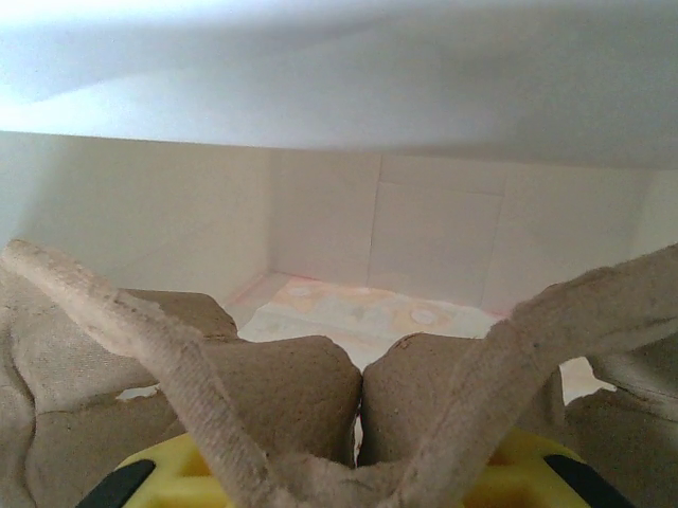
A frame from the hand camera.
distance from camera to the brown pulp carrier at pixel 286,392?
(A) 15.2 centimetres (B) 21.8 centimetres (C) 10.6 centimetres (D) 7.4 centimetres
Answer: D
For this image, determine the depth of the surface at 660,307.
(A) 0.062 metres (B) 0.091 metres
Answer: A
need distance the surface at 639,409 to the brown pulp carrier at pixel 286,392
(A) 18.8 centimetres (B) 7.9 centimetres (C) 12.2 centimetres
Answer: B
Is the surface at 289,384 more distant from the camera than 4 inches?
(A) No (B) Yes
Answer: A
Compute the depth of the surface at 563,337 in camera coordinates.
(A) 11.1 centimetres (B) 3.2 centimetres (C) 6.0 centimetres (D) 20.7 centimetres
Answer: C
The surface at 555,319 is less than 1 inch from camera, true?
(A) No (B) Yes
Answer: A
